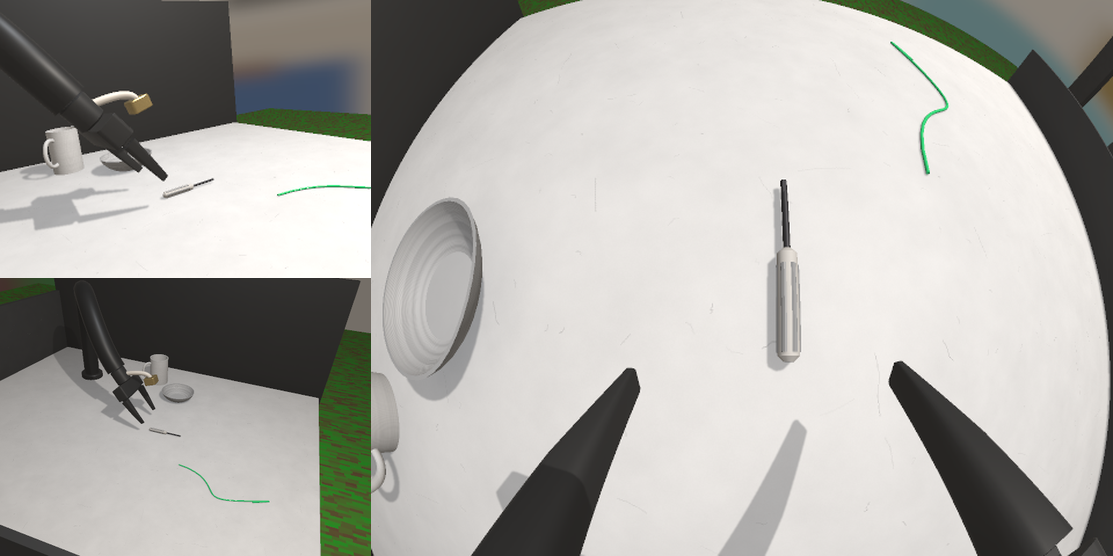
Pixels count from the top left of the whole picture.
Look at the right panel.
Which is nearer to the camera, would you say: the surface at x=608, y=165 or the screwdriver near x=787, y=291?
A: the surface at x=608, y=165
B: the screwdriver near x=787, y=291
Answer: B: the screwdriver near x=787, y=291
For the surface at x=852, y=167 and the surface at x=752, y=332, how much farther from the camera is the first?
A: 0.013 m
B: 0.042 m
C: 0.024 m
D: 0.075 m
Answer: B: 0.042 m
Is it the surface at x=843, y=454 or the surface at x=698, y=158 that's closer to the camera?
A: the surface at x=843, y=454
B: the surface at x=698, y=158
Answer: A: the surface at x=843, y=454
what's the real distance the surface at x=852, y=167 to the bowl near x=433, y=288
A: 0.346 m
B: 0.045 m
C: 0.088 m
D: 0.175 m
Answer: A: 0.346 m
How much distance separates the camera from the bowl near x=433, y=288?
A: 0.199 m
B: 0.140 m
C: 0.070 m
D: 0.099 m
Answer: B: 0.140 m
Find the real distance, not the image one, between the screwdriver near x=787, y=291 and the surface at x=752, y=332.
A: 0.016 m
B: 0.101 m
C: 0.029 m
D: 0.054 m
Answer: C: 0.029 m
